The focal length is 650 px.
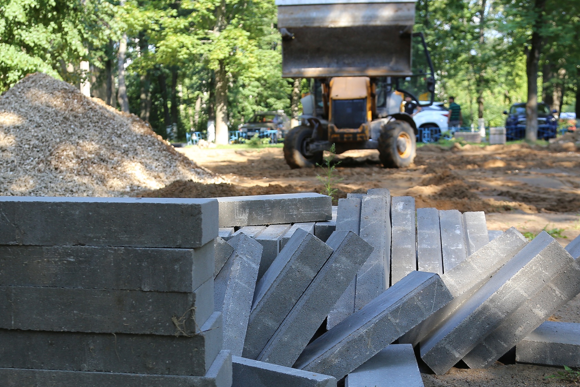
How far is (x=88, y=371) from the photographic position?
255cm

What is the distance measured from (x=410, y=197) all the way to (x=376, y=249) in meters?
1.22

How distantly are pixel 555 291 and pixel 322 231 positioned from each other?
1.74 meters

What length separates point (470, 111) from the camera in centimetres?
5055

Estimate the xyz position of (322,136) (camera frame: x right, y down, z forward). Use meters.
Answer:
(0.76, -1.36, 15.76)

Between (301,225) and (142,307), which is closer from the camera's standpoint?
(142,307)

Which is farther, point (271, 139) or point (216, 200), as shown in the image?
point (271, 139)

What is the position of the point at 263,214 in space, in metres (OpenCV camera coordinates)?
(-0.21, 0.16, 5.04)

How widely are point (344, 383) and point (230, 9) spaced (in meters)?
27.6

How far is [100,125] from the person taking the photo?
13.3 m

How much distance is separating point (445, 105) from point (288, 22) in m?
18.0

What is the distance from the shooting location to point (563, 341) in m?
4.03

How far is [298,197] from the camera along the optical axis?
16.4 feet

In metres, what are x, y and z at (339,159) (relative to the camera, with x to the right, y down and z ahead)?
(1.29, -0.90, 17.54)

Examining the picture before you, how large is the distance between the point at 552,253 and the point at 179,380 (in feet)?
7.50

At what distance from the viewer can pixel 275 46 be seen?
34.3 m

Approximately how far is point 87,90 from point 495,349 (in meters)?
26.3

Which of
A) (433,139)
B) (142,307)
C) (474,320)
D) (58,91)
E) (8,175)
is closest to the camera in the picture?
(142,307)

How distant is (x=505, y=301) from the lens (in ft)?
12.4

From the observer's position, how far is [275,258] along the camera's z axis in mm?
4181

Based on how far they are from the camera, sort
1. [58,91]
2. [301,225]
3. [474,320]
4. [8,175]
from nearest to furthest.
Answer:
[474,320], [301,225], [8,175], [58,91]

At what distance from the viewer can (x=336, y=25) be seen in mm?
14516

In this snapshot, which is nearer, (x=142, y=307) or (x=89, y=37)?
(x=142, y=307)
